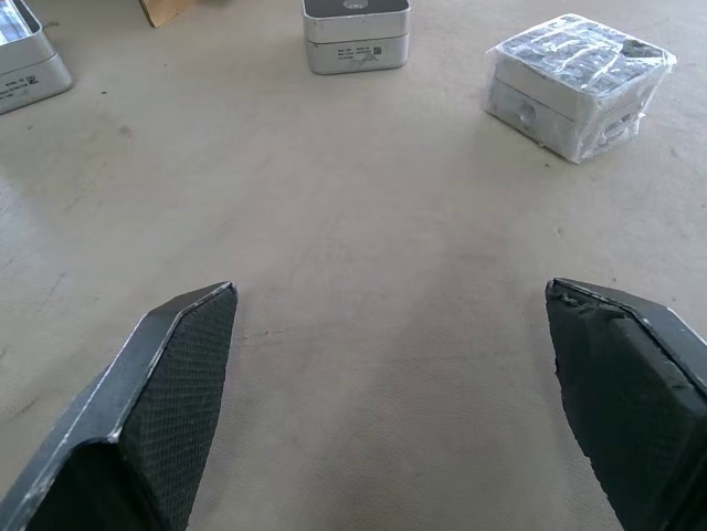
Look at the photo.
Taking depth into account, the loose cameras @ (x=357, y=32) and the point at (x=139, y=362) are 14.9 cm apart.
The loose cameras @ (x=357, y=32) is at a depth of 16.6 cm.
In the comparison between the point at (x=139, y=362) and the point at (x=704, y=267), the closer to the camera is the point at (x=139, y=362).
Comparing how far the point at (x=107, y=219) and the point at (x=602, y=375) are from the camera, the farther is the point at (x=107, y=219).
